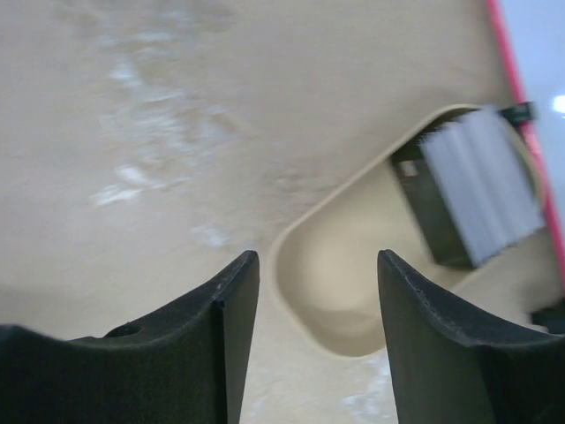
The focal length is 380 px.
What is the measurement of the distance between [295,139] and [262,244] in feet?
0.267

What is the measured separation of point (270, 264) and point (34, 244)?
0.554 ft

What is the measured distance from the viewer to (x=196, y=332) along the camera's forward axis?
0.078m

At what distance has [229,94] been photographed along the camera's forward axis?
0.287 m

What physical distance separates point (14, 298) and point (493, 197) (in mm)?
336

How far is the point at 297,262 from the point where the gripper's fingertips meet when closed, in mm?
139

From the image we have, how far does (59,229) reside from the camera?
29.1 cm

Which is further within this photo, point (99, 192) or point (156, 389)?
point (99, 192)

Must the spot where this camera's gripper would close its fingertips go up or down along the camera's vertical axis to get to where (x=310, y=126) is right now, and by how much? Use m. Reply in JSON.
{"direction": "up", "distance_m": 0.081}

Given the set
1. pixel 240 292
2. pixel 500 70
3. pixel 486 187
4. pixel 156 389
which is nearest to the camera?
pixel 156 389

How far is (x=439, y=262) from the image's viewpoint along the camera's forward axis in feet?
0.887

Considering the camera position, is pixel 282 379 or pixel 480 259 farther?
pixel 282 379

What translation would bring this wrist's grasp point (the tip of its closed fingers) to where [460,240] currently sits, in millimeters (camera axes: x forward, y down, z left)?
(82, 0, -98)

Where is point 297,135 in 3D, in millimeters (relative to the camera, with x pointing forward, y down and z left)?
(286, -57, -12)

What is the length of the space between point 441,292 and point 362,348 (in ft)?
0.679

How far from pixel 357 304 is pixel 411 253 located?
5.6 cm

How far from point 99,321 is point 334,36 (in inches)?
10.70

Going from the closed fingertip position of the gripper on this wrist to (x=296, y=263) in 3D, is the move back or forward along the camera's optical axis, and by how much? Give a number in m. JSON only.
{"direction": "forward", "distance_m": 0.138}

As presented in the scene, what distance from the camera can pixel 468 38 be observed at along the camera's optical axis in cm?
28.2

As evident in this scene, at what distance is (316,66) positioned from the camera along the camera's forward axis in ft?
0.937

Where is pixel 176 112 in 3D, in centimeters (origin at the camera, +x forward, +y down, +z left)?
(28.8, -7.2, 7.6)

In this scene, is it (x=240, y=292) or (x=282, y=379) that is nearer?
(x=240, y=292)

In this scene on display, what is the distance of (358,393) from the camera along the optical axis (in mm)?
286

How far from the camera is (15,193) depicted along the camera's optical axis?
0.291 m

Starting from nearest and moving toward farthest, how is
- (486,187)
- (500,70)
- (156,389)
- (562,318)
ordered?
1. (156,389)
2. (486,187)
3. (562,318)
4. (500,70)

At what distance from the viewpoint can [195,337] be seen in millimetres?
77

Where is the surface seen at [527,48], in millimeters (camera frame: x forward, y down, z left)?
(260, -119, -177)
